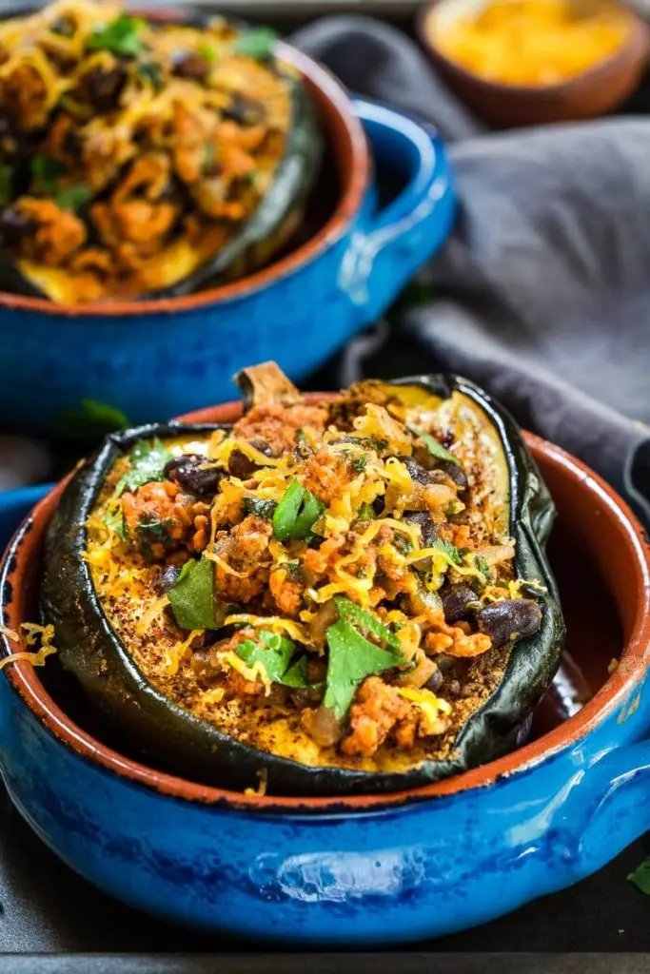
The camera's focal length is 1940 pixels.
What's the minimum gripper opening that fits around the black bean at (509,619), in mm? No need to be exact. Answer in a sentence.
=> I'd say 9 mm.
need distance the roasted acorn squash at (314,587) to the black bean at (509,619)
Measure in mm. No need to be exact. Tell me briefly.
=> About 46 mm apart.
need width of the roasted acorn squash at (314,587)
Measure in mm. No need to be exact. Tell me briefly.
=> 116 mm or so.
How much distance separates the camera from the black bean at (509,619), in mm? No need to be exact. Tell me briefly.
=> Close to 442 mm.
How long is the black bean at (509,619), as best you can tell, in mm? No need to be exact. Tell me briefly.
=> About 15 mm.
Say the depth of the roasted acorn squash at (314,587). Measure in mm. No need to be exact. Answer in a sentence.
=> I'd estimate 434 mm.
